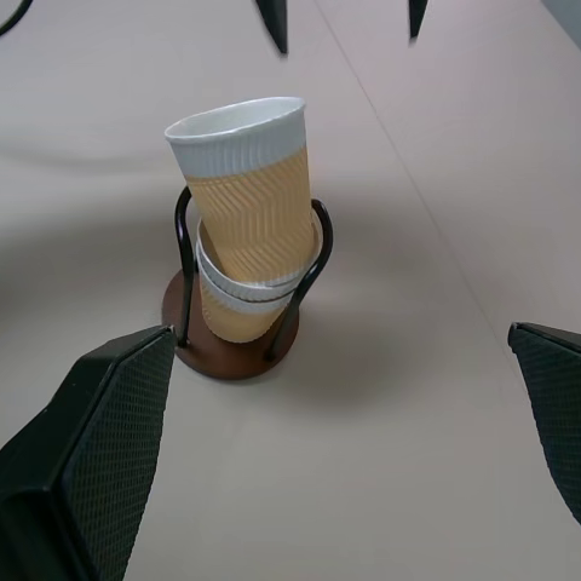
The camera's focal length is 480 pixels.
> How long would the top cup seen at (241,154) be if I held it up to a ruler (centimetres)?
9.1 cm
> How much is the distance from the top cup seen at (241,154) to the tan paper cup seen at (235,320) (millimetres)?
113 mm
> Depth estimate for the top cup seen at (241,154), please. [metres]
0.211 m
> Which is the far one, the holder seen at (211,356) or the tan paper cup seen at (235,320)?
the holder
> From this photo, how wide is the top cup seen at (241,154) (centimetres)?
5.9 cm
